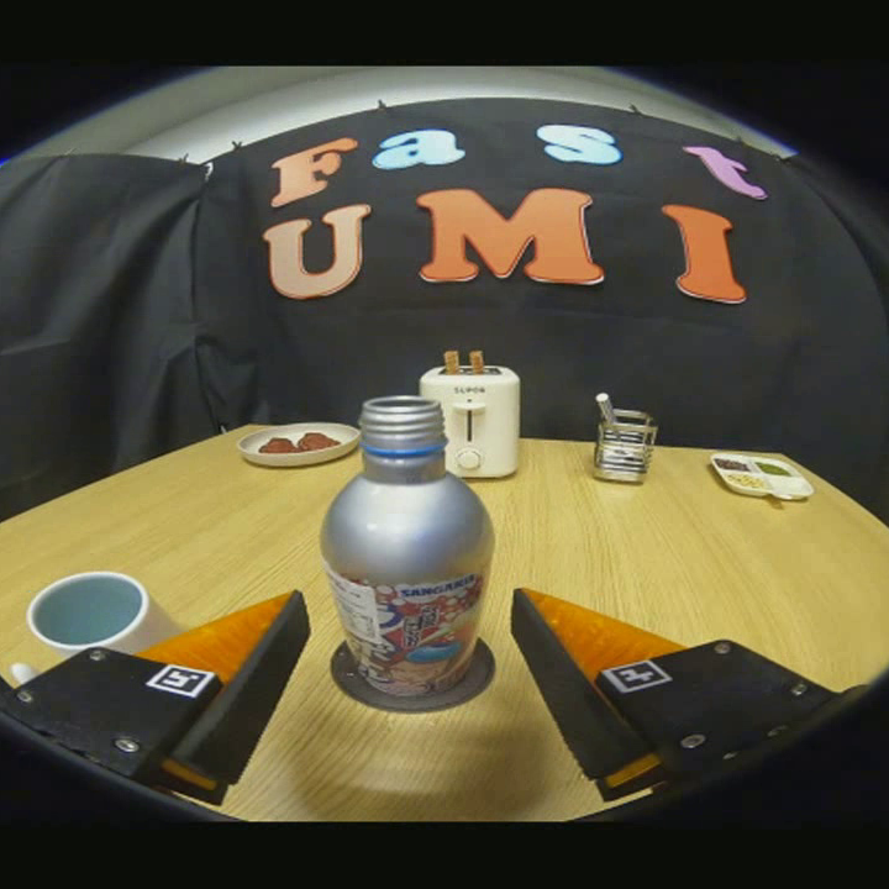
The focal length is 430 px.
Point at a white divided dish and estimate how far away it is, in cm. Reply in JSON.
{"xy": [761, 474], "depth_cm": 38.8}
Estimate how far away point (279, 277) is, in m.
0.852
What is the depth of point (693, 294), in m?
0.532
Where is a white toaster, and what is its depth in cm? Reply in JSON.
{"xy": [469, 421], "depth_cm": 45.9}
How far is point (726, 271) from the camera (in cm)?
47.3
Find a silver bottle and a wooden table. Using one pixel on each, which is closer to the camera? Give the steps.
Silver bottle: at (406, 556), depth ≈ 11.6 cm
Wooden table: at (682, 567), depth ≈ 25.2 cm
Comparison: 11.6 < 25.2
Closer to the camera: silver bottle
